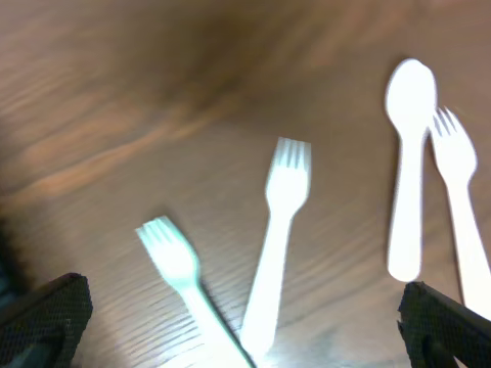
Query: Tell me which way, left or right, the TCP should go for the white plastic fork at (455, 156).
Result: From what I can see, right.
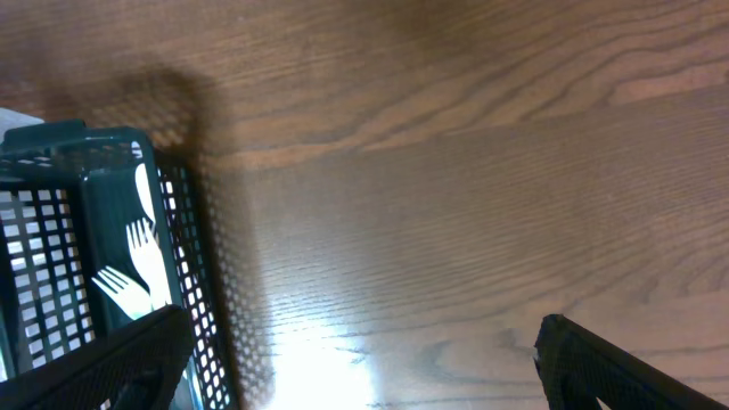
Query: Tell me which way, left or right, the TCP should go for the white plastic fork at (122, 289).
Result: From what I can see, left.
